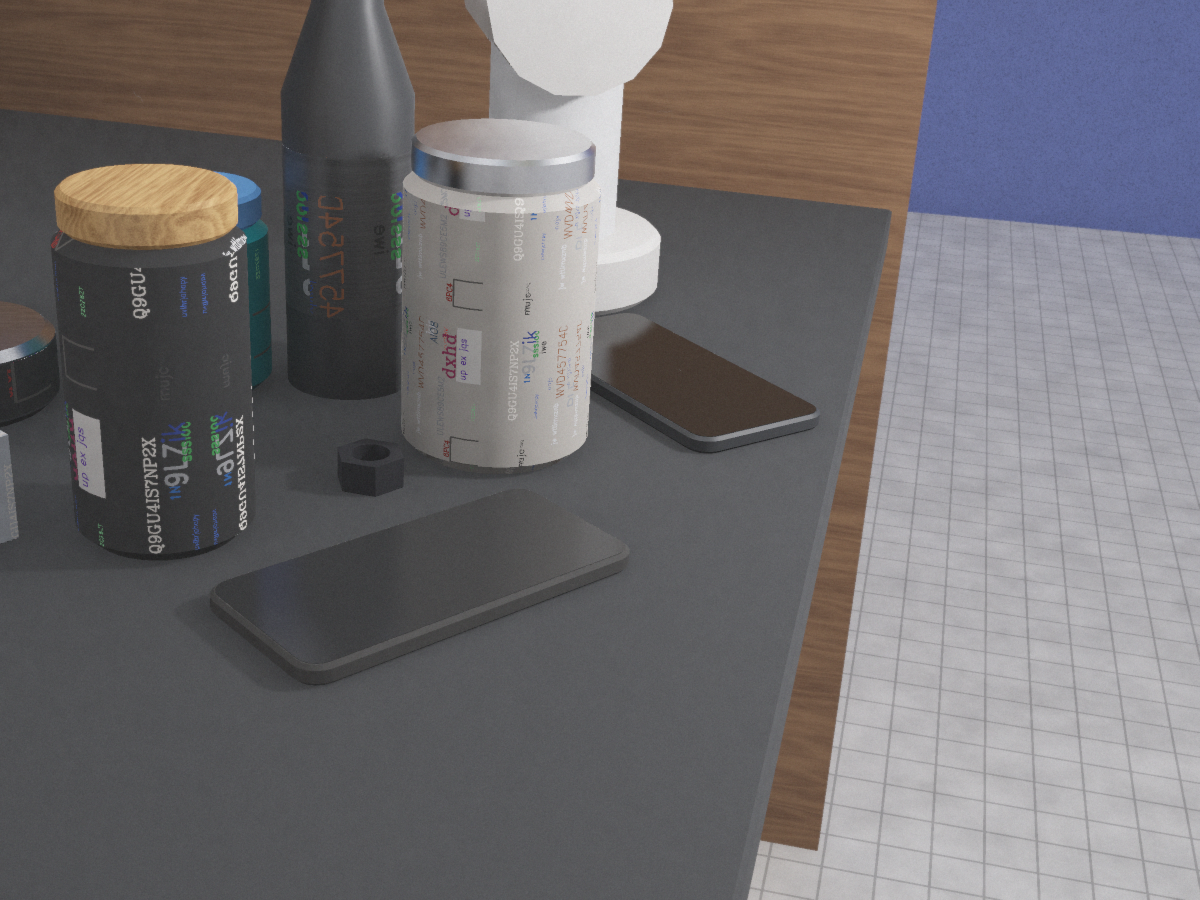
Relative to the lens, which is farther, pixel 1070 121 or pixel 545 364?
pixel 1070 121

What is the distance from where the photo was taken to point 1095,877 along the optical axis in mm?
1399

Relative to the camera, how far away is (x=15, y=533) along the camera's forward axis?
1.971ft

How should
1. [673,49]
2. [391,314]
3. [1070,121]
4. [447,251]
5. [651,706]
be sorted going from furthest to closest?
[1070,121]
[673,49]
[391,314]
[447,251]
[651,706]

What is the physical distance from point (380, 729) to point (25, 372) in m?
0.289

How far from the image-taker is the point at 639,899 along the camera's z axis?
0.435 metres

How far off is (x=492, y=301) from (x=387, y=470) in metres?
0.082

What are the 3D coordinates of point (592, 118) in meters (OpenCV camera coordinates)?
(-0.004, -0.178, 0.851)

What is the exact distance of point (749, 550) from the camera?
2.062ft

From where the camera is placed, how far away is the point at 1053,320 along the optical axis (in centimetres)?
280.1

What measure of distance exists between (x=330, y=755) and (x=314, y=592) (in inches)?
3.46

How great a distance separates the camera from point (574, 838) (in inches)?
18.02

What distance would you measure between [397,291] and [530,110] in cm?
16.3

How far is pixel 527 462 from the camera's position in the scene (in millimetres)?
674

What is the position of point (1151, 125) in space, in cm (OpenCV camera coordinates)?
(114.0, -67.1, 327.2)

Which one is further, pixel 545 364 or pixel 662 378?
pixel 662 378

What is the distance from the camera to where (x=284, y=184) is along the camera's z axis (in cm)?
72.0
